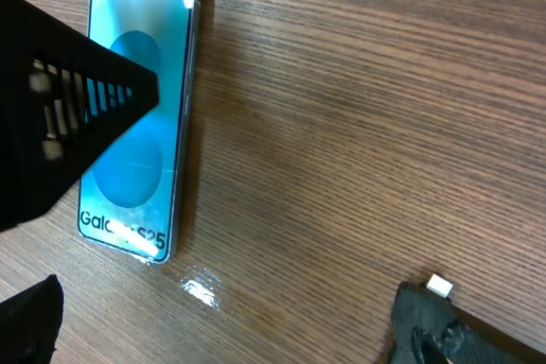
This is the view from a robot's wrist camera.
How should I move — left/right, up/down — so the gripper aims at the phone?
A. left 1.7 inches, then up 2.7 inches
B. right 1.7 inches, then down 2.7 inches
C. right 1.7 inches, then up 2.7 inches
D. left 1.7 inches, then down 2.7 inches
A
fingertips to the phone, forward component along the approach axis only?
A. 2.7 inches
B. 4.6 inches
B
